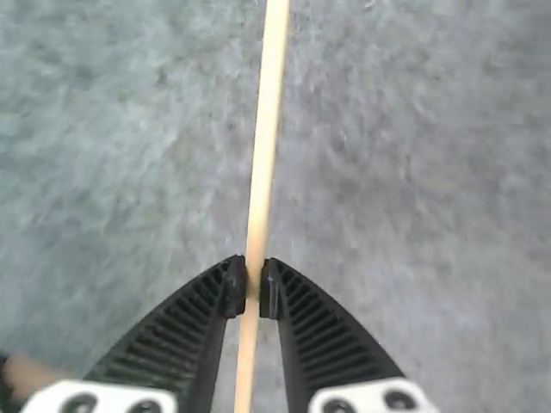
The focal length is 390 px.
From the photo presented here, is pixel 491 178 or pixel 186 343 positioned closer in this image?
pixel 186 343

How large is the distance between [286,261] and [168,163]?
0.071m

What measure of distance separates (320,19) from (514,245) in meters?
0.136

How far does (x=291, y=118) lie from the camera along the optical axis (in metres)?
0.166

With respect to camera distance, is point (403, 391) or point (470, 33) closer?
point (403, 391)

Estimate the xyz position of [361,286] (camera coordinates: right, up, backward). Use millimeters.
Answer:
(38, -39, -193)

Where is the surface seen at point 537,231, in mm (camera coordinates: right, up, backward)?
(119, -11, -183)

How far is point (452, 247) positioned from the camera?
18.6 centimetres

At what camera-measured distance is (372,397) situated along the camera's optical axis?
73mm

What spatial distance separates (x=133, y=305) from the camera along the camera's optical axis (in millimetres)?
197

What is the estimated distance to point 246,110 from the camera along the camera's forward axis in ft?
0.541

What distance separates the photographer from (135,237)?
185 mm

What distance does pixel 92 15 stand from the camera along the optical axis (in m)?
0.153

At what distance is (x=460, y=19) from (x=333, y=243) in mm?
107

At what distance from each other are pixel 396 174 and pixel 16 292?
195mm

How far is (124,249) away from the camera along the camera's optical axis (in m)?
0.187

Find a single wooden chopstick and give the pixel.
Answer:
(265, 129)

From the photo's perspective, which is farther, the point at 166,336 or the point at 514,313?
the point at 514,313
